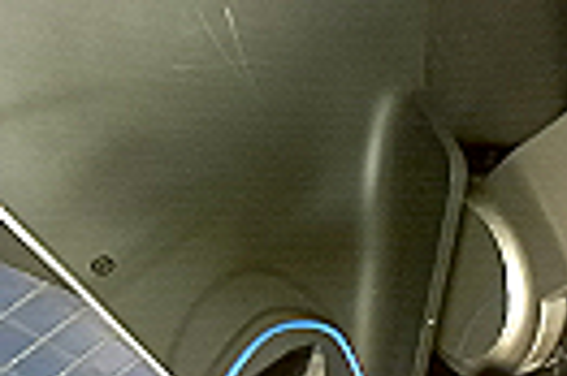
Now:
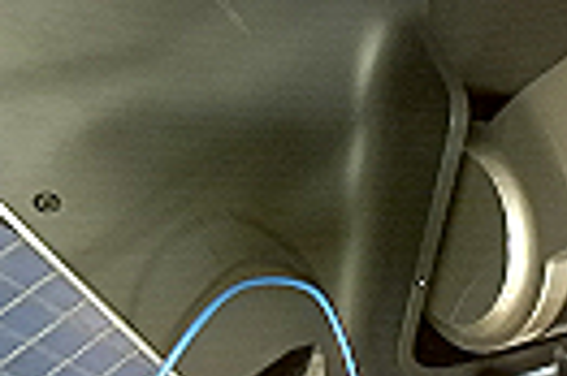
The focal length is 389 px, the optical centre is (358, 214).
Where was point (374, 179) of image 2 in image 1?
[384, 227]
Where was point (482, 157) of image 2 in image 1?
[480, 208]
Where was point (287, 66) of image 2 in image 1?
[306, 135]
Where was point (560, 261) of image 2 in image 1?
[553, 300]
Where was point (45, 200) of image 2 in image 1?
[101, 264]
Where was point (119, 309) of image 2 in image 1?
[159, 357]
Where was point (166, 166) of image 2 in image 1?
[204, 227]
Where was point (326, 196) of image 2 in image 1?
[342, 245]
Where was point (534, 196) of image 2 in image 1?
[527, 241]
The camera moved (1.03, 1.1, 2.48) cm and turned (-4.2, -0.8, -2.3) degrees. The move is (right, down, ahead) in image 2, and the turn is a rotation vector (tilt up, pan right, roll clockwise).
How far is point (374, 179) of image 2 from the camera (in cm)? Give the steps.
Same point in image 1: (384, 227)
Lens distortion: small
Corrected for the turn = (384, 227) rotated by (4.2, 0.8, 2.3) degrees = (389, 200)
Shift in y = 200 - 179 = 21 px
Pixels from centre = 200 - 214 = -14 px
Depth = (focal length * move down - pixels from centre * move ahead) / shift = (389 * 1.1 - (-14) * 2.48) / 21 = (427.9 - (-34.72)) / 21 = 462.62 / 21 = 22.0 cm
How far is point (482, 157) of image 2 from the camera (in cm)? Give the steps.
Same point in image 1: (480, 208)
Lens distortion: small
Corrected for the turn = (480, 208) rotated by (4.2, 0.8, 2.3) degrees = (487, 184)
Shift in y = 184 - 157 = 27 px
Pixels from centre = 184 - 214 = -30 px
Depth = (focal length * move down - pixels from centre * move ahead) / shift = (389 * 1.1 - (-30) * 2.48) / 27 = (427.9 - (-74.4)) / 27 = 502.3 / 27 = 18.6 cm
